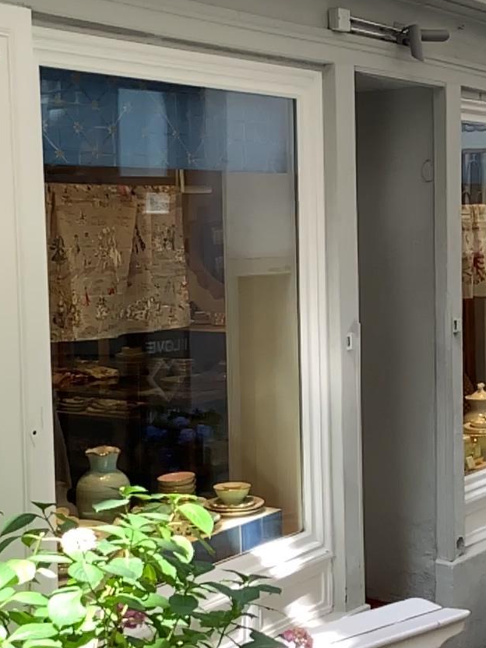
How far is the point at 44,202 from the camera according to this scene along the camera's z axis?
392 cm

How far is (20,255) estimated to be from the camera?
12.3 ft

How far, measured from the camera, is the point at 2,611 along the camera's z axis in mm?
2850

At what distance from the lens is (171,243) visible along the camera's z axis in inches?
191

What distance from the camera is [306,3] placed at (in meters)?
4.83

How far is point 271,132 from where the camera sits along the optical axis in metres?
4.88

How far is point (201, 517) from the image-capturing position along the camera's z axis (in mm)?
3207

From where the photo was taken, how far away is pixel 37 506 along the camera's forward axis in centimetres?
361
